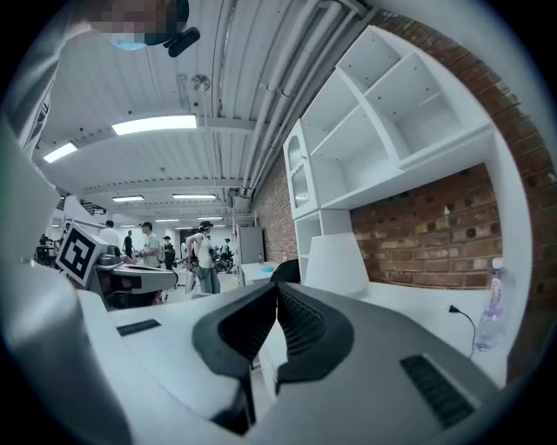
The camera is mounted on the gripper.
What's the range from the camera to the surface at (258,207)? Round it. 3.4 m.
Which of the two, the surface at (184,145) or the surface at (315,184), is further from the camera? The surface at (184,145).
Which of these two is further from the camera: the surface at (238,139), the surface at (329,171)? The surface at (238,139).
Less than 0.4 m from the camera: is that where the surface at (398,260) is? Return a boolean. False
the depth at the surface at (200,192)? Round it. 3.4 m.
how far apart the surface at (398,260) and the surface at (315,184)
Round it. 0.6 m.
